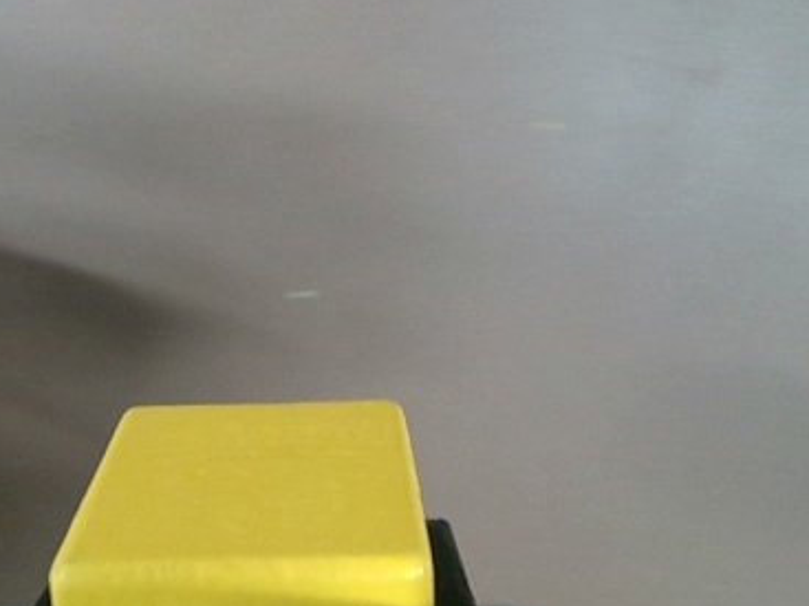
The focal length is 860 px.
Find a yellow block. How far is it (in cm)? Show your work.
Pixel: (241, 582)
Endpoints: (51, 588), (433, 588)
Size in the image = 433 - 51 = 382 px
True size ≈ 5.1 cm
Distance = focal length × true size / size in the image = 860 × 5.1 / 382 = 11.5 cm
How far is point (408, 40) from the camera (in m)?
0.382
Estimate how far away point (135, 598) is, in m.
0.112
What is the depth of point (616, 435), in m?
0.400
